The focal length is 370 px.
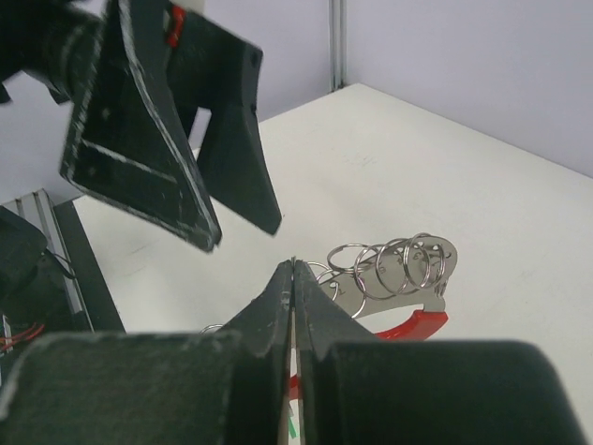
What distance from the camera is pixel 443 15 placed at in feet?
2.20

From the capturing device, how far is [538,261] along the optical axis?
1.541 feet

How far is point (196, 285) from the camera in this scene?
494 millimetres

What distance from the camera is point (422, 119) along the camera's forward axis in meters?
0.77

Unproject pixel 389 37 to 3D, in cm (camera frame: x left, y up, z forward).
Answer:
(-20.2, 40.3, 79.4)

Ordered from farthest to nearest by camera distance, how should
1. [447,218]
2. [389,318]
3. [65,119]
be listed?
[65,119] → [447,218] → [389,318]

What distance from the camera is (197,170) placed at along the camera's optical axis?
169mm

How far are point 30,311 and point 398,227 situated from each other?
19.69 inches

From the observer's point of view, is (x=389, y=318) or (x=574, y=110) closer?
(x=389, y=318)

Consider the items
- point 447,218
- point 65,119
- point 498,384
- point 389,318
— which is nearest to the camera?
point 498,384

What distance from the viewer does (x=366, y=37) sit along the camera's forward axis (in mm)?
849

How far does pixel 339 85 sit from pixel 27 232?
81.3 centimetres

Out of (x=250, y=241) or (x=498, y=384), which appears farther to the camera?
(x=250, y=241)

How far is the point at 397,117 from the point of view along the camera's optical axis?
2.581 feet

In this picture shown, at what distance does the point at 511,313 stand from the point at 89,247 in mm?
600

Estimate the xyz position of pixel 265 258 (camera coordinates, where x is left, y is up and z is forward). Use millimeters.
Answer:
(44, -51, 520)

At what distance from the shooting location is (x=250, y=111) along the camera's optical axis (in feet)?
0.75

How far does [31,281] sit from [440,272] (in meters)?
0.47

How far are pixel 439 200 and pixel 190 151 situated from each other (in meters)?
0.49

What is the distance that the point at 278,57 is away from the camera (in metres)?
0.86

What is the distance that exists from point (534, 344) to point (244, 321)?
1.388 ft

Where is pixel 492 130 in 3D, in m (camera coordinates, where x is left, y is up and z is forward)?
(-0.374, 0.175, 0.694)

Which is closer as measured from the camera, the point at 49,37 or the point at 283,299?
the point at 283,299
